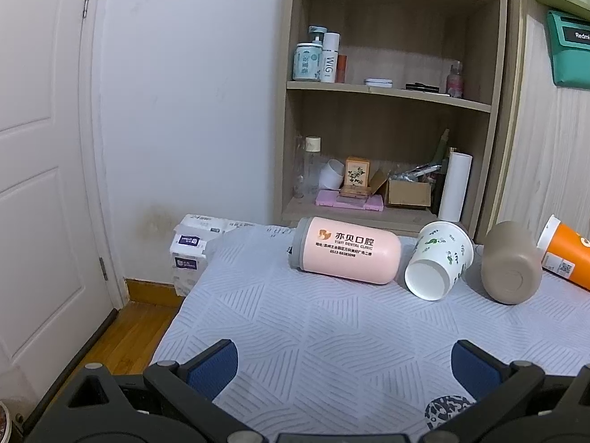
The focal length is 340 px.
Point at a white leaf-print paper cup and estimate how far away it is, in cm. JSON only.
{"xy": [442, 256], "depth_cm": 34.4}
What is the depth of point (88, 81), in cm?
85.3
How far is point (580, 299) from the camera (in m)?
0.390
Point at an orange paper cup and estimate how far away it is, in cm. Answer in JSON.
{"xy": [572, 256], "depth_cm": 40.7}
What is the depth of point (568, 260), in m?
0.412
